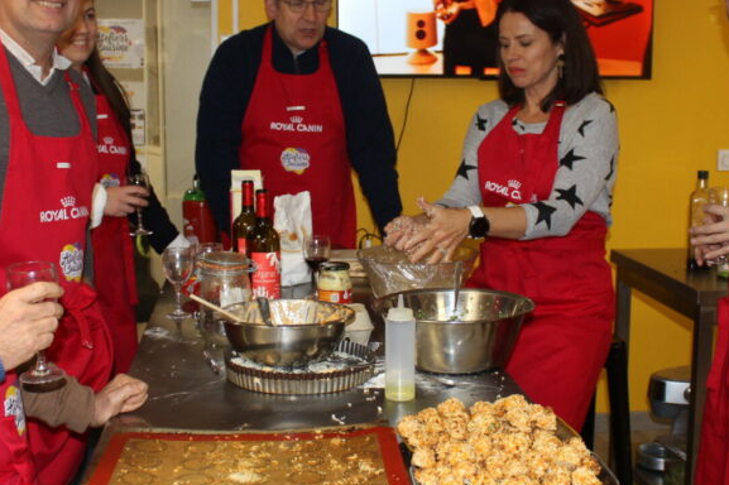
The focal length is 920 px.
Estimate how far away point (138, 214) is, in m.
3.162
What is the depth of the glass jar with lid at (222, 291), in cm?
221.5
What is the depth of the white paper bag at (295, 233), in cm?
277.1
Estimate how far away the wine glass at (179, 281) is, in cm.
235.5
